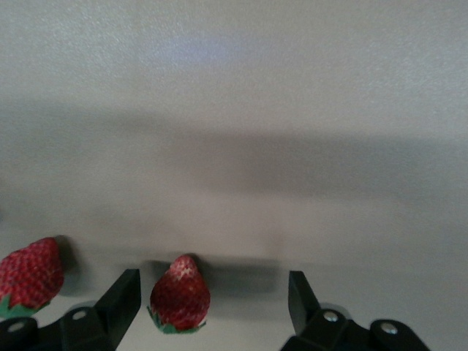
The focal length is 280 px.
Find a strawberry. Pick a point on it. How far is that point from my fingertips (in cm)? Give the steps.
Where the fingertips would meet: at (217, 279), depth ≈ 16.4 cm
Strawberry: at (180, 296), depth ≈ 14.1 cm
Forward = object depth - fingertip depth = 14.1 - 16.4 = -2.3 cm
Right of the fingertips ≈ -1.7 cm
Down from the fingertips ≈ 0.0 cm
Straight-line distance = √(forward² + right² + down²) = √((-2.3)² + (-1.7)² + 0.0²) = 2.9 cm
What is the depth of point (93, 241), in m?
0.15
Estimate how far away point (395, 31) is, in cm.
12.4
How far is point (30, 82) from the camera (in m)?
0.13
